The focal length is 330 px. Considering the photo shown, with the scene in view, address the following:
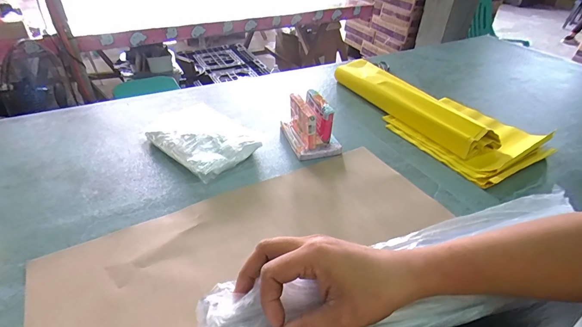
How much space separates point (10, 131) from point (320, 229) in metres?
0.926

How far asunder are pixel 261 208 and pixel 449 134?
0.538 meters

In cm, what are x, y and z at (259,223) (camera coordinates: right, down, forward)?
(-6.4, 12.0, 66.4)

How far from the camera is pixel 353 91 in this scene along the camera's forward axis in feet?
3.963

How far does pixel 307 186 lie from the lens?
0.742m

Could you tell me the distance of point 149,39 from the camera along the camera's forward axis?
189.9 centimetres

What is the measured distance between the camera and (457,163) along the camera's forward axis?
0.837 meters

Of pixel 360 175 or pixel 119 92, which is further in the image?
pixel 119 92

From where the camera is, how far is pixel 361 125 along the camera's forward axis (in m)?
0.996

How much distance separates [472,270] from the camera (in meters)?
0.238

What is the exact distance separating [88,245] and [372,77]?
936 mm

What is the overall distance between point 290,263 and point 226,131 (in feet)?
2.170

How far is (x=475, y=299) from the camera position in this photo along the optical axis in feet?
0.852

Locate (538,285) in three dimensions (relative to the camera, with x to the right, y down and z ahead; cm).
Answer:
(18.7, 9.2, 25.0)

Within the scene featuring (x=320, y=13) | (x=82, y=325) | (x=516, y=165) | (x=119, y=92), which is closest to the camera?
(x=82, y=325)

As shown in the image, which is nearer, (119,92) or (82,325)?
(82,325)

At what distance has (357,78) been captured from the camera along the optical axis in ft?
3.754

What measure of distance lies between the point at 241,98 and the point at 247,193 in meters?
0.545

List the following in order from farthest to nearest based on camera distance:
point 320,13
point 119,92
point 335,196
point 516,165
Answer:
point 320,13 → point 119,92 → point 516,165 → point 335,196

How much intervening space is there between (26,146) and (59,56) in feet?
3.433

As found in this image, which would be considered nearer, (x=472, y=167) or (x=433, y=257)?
(x=433, y=257)

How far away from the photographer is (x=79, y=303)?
1.702ft

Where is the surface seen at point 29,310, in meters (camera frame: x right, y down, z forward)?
(-0.403, 0.227, 0.509)
